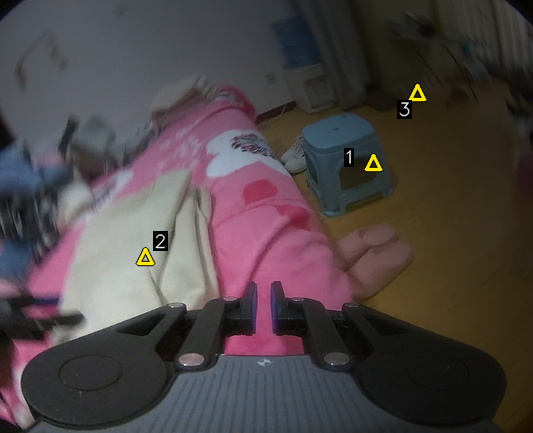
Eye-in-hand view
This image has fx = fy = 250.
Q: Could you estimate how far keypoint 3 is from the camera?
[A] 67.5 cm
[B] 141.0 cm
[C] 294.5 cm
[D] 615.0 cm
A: B
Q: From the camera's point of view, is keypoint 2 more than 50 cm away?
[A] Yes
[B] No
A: B
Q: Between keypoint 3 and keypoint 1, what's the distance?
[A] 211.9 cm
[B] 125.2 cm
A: B
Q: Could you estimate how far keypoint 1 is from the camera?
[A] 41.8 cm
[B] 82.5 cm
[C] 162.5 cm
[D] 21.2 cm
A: B
